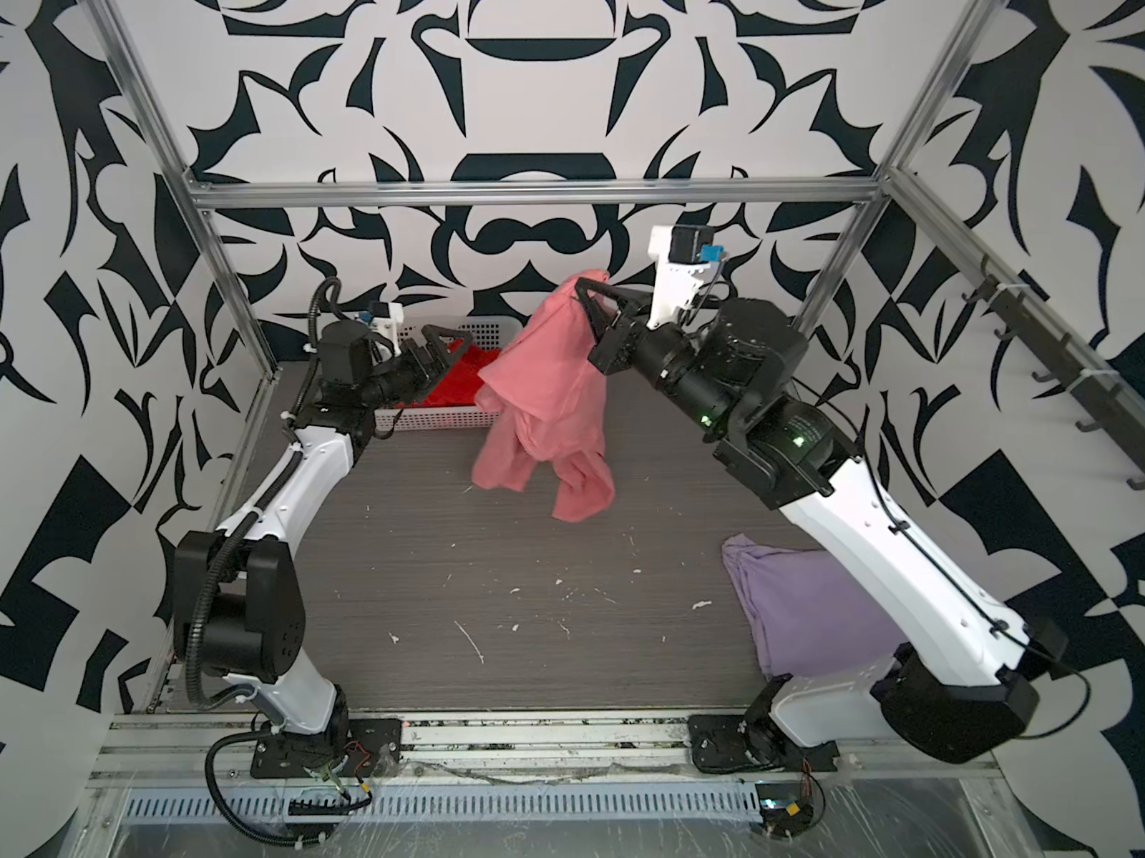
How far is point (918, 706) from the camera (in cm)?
43.4
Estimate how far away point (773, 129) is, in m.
0.890
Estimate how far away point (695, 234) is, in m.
0.457
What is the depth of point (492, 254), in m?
1.078
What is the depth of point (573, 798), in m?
0.715
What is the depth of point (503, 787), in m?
0.724
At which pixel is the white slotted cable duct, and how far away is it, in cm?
(639, 799), 71.5 cm
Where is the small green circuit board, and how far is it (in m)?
(783, 805), 0.719 m
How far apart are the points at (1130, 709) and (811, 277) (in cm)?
80.2
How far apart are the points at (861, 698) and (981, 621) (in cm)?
15.8
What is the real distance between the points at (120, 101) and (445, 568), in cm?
87.6
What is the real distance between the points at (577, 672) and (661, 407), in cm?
60.9
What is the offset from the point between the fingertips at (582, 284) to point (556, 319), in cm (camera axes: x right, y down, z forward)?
-2.4, 3.0, 3.1
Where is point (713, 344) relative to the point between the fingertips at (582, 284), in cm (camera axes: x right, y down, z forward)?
8.5, 8.2, -13.8
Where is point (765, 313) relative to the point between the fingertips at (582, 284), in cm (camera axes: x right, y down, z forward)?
11.8, 6.0, -15.5
